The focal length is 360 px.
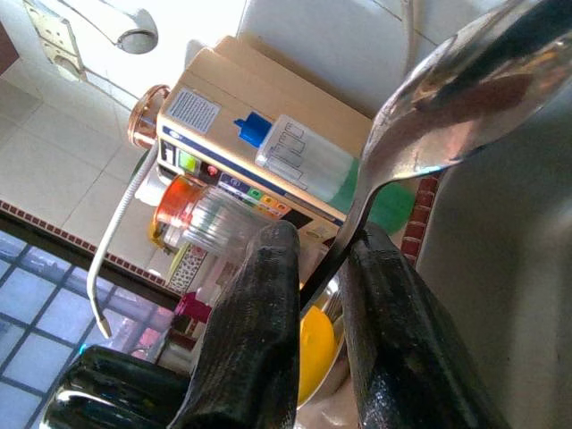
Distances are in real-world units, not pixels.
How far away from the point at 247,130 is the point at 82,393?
0.421 meters

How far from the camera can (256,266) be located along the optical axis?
7.2 cm

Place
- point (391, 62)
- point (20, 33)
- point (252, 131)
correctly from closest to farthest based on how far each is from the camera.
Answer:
point (252, 131) < point (391, 62) < point (20, 33)

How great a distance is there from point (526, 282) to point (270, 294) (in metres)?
0.401

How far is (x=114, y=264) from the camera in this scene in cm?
93.5

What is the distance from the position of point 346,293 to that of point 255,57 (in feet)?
1.404

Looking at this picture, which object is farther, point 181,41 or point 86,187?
point 86,187

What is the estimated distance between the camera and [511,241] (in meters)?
0.380

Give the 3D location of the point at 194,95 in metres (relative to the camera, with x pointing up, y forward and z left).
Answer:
(0.128, 0.404, 0.104)

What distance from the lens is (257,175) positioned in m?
0.421

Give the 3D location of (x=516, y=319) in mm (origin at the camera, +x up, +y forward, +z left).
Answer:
(-112, 357, -231)

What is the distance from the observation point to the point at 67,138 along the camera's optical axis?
3.197 feet

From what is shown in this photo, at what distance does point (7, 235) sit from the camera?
3.320ft

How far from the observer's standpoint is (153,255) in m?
0.955

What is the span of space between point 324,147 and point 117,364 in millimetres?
451

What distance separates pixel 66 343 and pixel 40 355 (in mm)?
74

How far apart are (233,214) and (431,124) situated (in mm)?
416

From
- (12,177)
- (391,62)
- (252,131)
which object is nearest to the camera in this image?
(252,131)

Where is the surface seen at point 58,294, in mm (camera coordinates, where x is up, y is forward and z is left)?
(-250, 1030, 664)

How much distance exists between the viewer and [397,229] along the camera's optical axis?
385 mm

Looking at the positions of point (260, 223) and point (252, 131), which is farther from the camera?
point (260, 223)

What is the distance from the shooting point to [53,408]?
1.592ft

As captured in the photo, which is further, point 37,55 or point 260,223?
point 37,55
